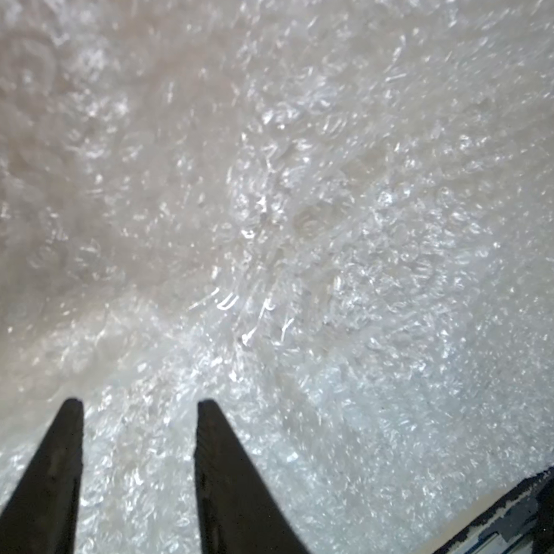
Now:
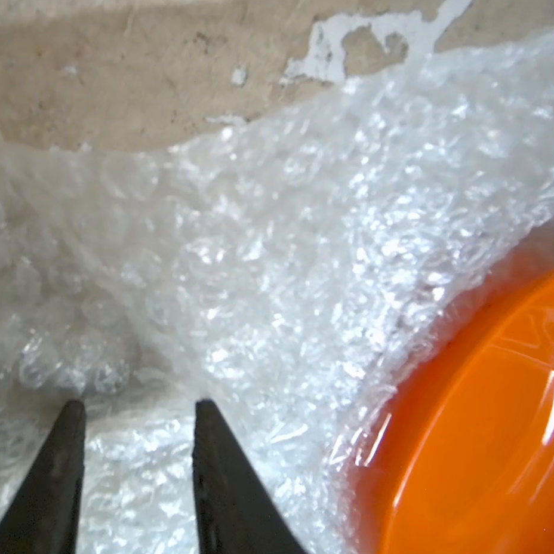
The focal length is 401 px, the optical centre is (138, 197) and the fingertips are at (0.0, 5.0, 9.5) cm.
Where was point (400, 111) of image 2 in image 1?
out of view
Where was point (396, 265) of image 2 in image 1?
[272, 134]
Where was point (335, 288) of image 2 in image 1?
[227, 151]
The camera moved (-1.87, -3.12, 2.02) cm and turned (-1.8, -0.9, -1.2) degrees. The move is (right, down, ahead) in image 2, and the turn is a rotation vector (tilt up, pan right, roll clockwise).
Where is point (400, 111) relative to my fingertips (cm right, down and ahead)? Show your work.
In image 1: out of view, so can't triangulate
Estimated depth ~ 11.2 cm
Right of the camera ~ 7.3 cm
Down from the camera ~ -2.2 cm
From the fingertips = (right, down, depth) - fingertips = (7.3, -2.2, 11.2) - (0.0, 5.0, 9.5) = (7.3, -7.2, 1.7) cm
If I closed now, would that point be between the fingertips? no
